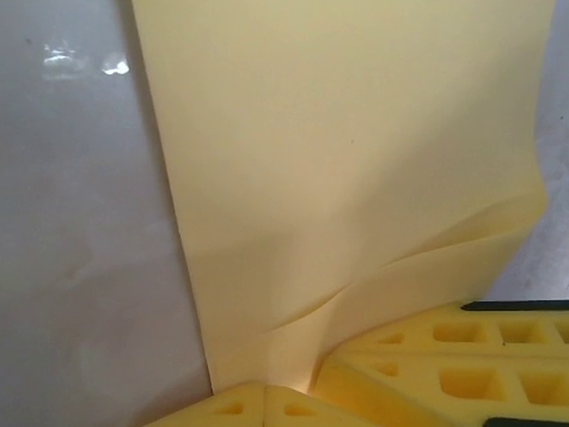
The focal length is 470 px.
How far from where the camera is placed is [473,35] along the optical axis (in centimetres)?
9.6

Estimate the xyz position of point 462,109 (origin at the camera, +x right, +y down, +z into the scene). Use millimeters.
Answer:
(37, -22, 101)

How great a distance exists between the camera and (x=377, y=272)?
0.099 metres

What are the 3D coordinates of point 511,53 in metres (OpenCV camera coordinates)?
(0.049, -0.035, 0.105)

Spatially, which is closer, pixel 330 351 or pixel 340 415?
pixel 340 415

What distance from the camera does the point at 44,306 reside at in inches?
2.39

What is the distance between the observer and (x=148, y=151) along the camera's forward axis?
0.063 m

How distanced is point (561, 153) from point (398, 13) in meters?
0.081

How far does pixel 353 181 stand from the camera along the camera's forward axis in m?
0.088

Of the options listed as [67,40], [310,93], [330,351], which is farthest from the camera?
[330,351]

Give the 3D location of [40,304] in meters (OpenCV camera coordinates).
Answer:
(-0.033, 0.012, 0.060)

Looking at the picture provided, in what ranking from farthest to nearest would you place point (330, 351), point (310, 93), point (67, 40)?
point (330, 351)
point (310, 93)
point (67, 40)

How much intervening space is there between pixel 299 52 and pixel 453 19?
0.120 ft

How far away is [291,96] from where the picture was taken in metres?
0.074

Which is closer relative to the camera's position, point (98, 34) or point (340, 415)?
point (98, 34)

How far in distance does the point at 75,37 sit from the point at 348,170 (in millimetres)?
50

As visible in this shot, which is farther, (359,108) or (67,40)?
(359,108)

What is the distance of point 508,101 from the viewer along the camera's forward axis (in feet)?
0.362

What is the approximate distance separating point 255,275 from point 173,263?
16mm

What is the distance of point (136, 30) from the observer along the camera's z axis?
5.7 cm

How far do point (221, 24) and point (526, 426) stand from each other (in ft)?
0.227

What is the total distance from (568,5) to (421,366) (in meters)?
0.090

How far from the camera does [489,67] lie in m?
0.102
